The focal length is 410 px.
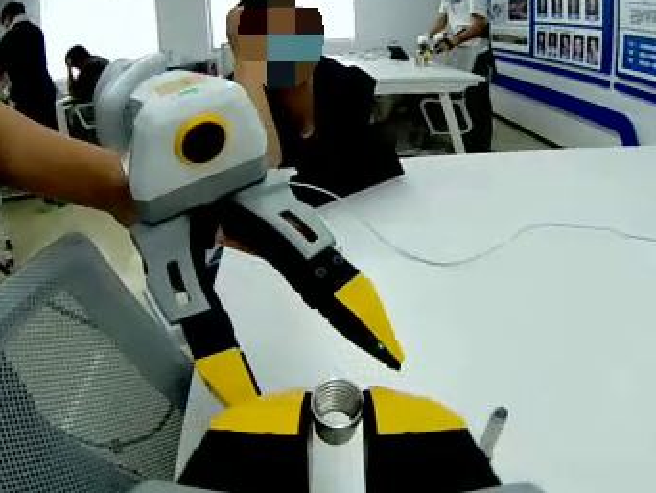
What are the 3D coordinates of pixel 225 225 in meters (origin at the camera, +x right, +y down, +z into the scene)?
(-0.059, -0.011, 0.228)

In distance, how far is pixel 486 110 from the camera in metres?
2.46

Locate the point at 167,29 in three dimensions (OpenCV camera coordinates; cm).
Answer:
(-187.3, -242.7, 388.9)

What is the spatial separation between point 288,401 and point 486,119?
2.76m

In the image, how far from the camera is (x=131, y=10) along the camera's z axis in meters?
3.70

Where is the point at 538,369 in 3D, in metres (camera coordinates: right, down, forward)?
(0.185, 0.115, 0.316)

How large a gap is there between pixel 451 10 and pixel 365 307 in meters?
2.83

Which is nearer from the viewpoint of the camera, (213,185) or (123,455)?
(213,185)

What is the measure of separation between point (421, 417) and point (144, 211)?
163 millimetres

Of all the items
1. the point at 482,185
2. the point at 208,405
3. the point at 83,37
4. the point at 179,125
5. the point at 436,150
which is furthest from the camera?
the point at 83,37

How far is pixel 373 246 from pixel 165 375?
0.30 metres

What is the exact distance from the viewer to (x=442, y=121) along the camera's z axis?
235.5cm

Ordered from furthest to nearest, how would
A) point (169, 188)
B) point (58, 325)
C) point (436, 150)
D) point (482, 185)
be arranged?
point (436, 150) → point (482, 185) → point (58, 325) → point (169, 188)

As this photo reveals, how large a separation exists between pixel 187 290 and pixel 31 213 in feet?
11.21

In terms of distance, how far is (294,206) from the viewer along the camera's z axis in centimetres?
22.1

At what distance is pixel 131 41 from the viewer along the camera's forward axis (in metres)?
3.87

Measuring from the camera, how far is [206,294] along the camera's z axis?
0.19m

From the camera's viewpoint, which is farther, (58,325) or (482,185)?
(482,185)

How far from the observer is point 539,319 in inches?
14.55

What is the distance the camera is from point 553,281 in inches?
16.58

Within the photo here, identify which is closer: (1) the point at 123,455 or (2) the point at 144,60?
(2) the point at 144,60

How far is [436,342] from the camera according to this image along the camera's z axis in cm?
36.5

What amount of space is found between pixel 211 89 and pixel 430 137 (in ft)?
8.30
